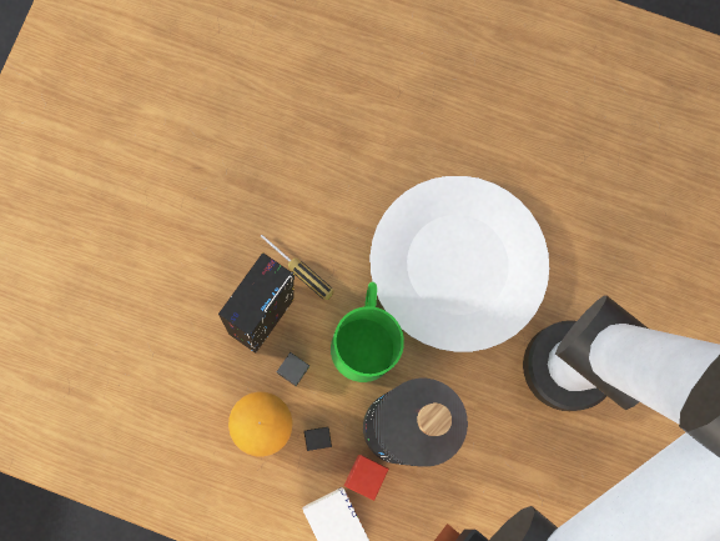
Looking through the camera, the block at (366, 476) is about 114 centimeters away.
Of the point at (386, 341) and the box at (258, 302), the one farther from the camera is the point at (386, 341).
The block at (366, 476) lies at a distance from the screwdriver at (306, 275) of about 26 centimeters.
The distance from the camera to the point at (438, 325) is 122 centimeters.
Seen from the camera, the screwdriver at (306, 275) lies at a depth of 121 centimeters.
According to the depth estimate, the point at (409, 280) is 123 centimeters from the camera.
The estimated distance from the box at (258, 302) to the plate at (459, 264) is 32 centimeters.
